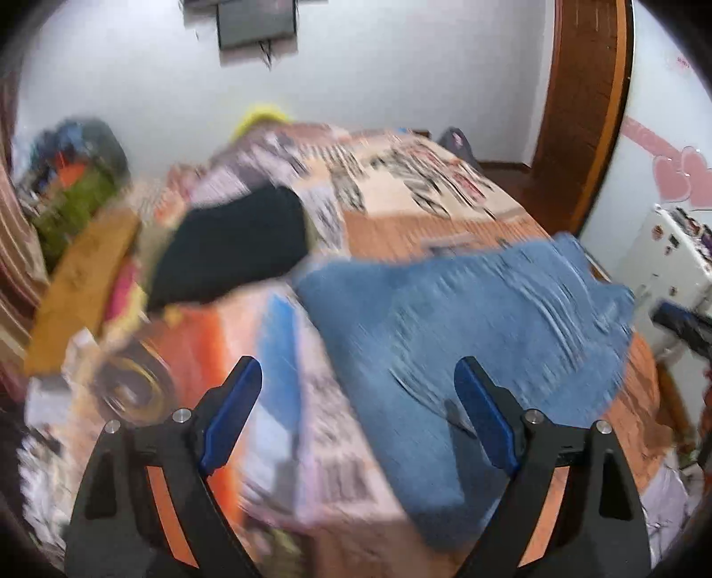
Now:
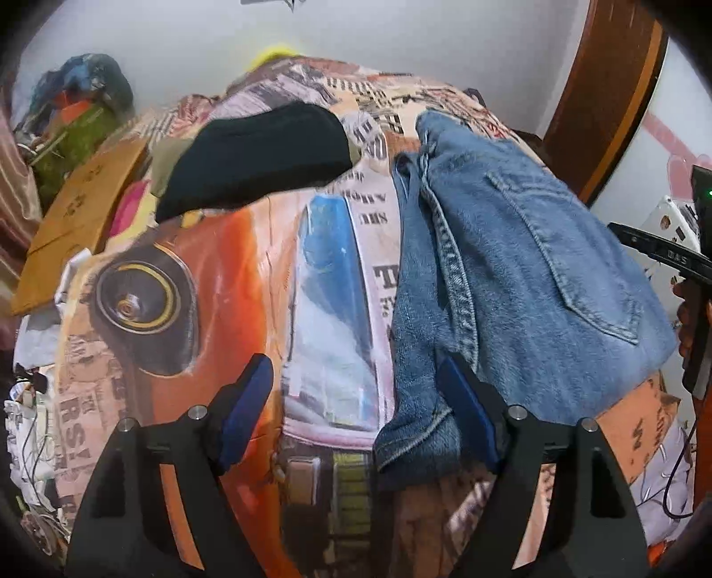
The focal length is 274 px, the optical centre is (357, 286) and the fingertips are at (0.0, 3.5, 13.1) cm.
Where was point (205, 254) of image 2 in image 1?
[183, 355]
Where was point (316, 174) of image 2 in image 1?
[278, 270]
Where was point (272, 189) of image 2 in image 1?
[241, 281]
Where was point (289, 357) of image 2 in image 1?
[247, 454]
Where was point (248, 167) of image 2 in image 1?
[218, 266]
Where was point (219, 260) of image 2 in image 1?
[194, 362]
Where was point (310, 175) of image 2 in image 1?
[273, 269]
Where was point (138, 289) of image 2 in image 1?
[131, 384]
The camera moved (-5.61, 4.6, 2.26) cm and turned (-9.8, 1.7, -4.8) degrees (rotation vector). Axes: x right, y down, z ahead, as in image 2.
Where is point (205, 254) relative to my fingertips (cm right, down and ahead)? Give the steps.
In image 1: (183, 355)
Lens distortion: too large to triangulate
Estimated depth ≈ 22.2 cm
Right of the camera ≈ -13.9 cm
Down from the camera ≈ -3.0 cm
From the fingertips = (right, down, depth) − fingertips = (-13.9, -3.0, 22.2) − (0.0, 3.5, 13.1) = (-13.9, -6.5, 9.1) cm
Between the fingers? no
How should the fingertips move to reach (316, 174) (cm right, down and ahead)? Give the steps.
In image 1: (278, 270)
Lens distortion: small
Corrected for the turn = (278, 270) rotated by (9.8, -1.7, 4.8) degrees = (270, 214)
Disparity in x = 270 − 316 = -46 px
Pixels from centre = 270 − 357 = -87 px
Depth = (focal length × move right − pixels from centre × move ahead) ÷ disparity = (274 × (-5.61) − (-87) × 2.26) ÷ (-46) = (-1537.14 − (-196.62)) ÷ (-46) = -1340.52 ÷ (-46) = 29.1 cm
Right of the camera ≈ -4.6 cm
Down from the camera ≈ -12.8 cm
From the fingertips = (right, down, depth) − fingertips = (-4.6, -12.8, 29.1) − (0.0, 3.5, 13.1) = (-4.6, -16.3, 16.0) cm
Between the fingers? no
